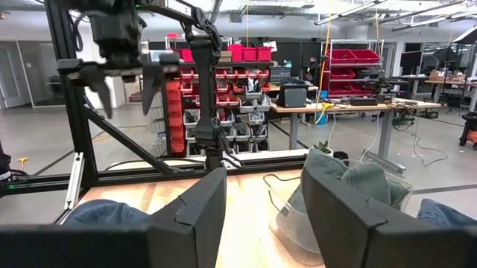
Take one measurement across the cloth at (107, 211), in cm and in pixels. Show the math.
Actual size ≈ 14.5 cm
Endpoints: (71, 212), (141, 211)
Size in the image = sqrt((141 - 71)^2 + (212 - 211)^2) = 70 px
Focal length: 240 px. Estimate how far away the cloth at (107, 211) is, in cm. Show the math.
Depth = focal length * actual size / size in the image = 240 * 14.5 / 70 = 49.7 cm
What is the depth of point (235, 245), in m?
0.46
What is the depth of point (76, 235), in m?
0.04
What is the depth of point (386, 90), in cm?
313.3
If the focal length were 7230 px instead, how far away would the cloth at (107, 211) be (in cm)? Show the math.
Depth = focal length * actual size / size in the image = 7230 * 14.5 / 70 = 1497.6 cm
